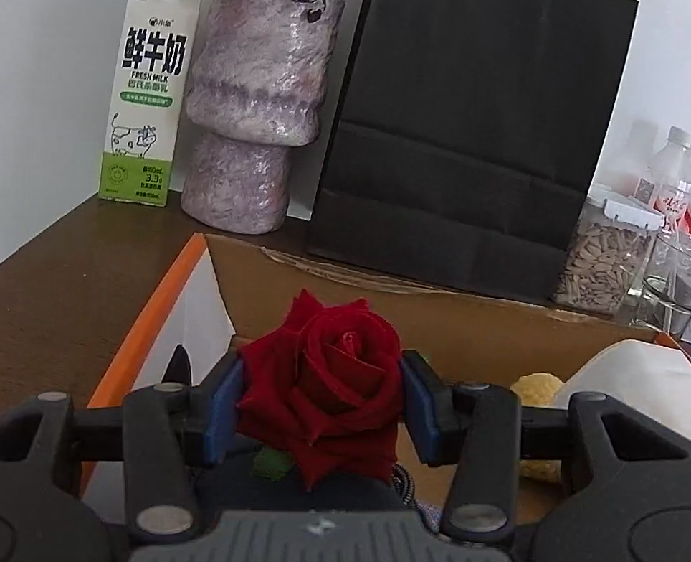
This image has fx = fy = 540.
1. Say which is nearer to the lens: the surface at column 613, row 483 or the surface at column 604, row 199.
the surface at column 613, row 483
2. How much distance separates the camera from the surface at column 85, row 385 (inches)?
about 10.5 inches
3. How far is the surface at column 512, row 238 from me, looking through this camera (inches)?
about 20.3 inches
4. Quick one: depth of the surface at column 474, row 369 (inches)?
about 13.8 inches
